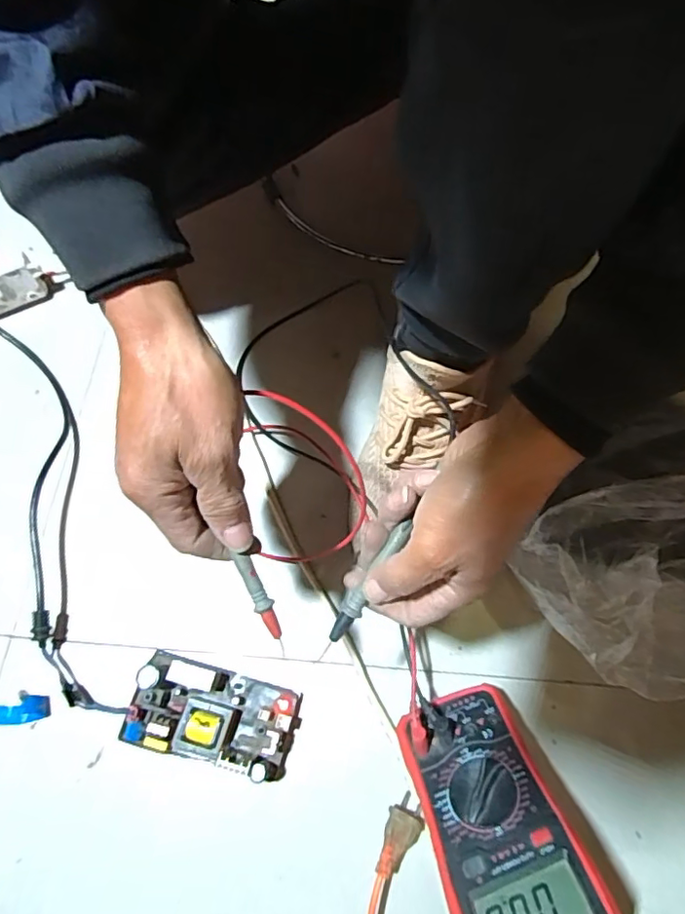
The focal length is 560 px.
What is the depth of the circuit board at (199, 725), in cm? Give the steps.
Edge pixels: (133, 693), (293, 742)
Real size ≈ 13.2 cm
Size in pixels = √((293 - 133)² + (742 - 693)²) = 167 px
Distance from the camera = focal length · real size / size in pixels = 560 · 13.2 / 167 = 44.3 cm
